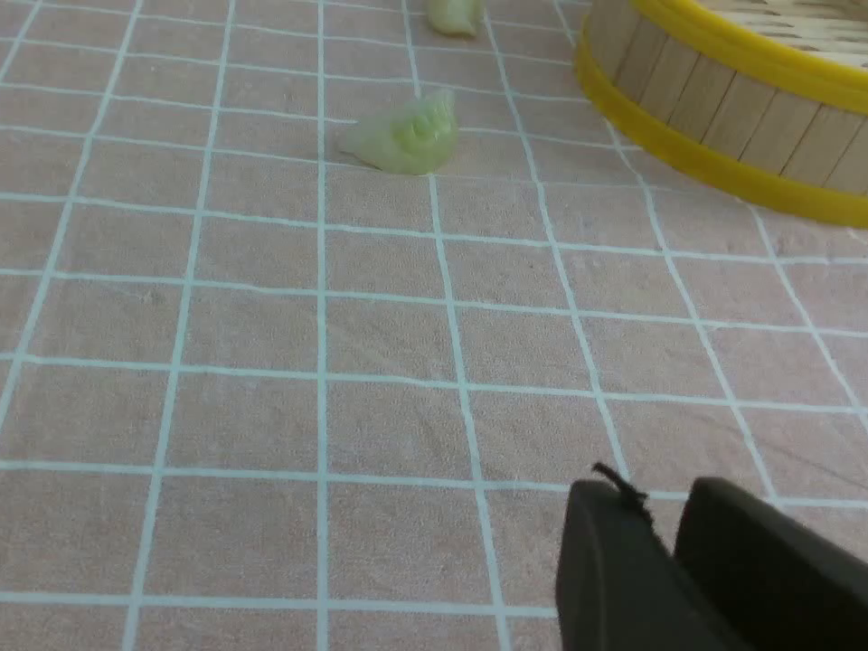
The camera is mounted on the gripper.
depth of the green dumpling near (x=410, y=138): 359 mm
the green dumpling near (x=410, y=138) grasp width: 46 mm
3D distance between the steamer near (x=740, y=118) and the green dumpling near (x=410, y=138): 146 mm
